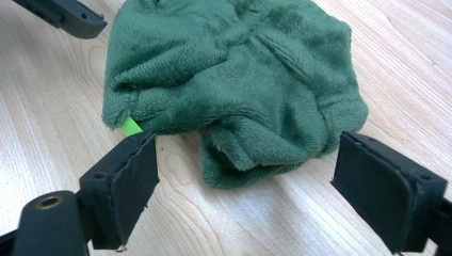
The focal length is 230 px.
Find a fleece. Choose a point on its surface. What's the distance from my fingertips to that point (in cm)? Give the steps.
Where the fingertips would meet: at (243, 145), depth ≈ 11.2 cm
Fleece: at (229, 69), depth ≈ 11.7 cm
Ahead = object depth - fingertip depth = 11.7 - 11.2 = 0.5 cm
Right of the fingertips ≈ -0.7 cm
Down from the fingertips ≈ -3.8 cm
Straight-line distance = √(ahead² + right² + down²) = √(0.5² + (-0.7)² + (-3.8)²) = 3.9 cm
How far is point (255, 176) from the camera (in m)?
0.127
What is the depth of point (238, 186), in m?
0.128
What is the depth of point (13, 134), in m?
0.159
